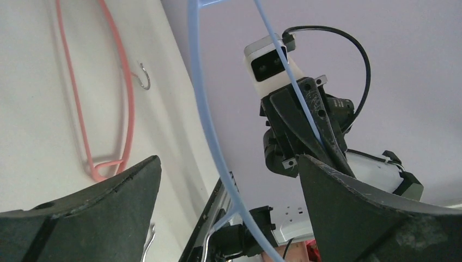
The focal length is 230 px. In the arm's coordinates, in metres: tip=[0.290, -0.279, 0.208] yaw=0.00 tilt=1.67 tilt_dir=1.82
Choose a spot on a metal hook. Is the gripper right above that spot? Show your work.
Metal hook: pixel (145, 87)
Going straight down, the gripper lands at: (6, 230)
Error right in the image: about 0.021 m
Error up in the image: about 0.320 m
Image right, in the arm's axes = (cos(yaw), sin(yaw)) = (cos(0.00), sin(0.00)) = (1.000, 0.000)
Image up, in the arm's axes = (-sin(yaw), cos(yaw)) = (0.000, 1.000)
Move = error right * image right + error up * image up = 0.021 * (1.000, 0.000) + 0.320 * (0.000, 1.000) = (0.021, 0.320) m
New position = tip + move = (0.290, -0.279) + (0.021, 0.320) = (0.311, 0.041) m
Length of the move = sqrt(0.021^2 + 0.320^2) = 0.321 m
Lined up (within 0.02 m)? 0.321 >= 0.02, so no
